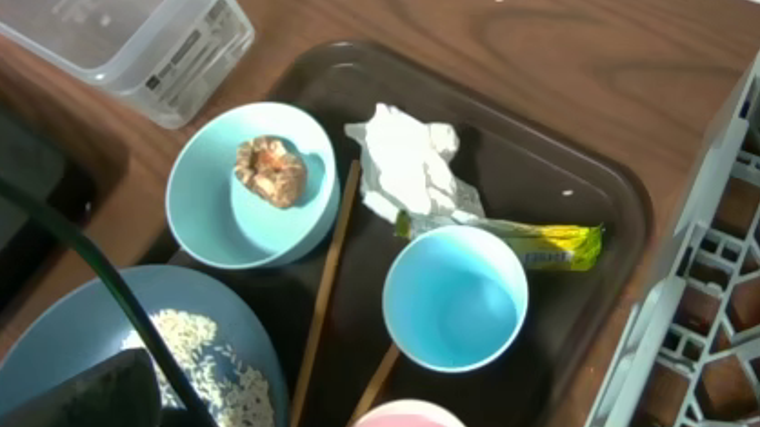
If I flick the rice sideways toward whichever left-or-right border of the image is closest, does it go right or left?
left
Is less or more of the rice found on the photo's right half than on its left half?
less
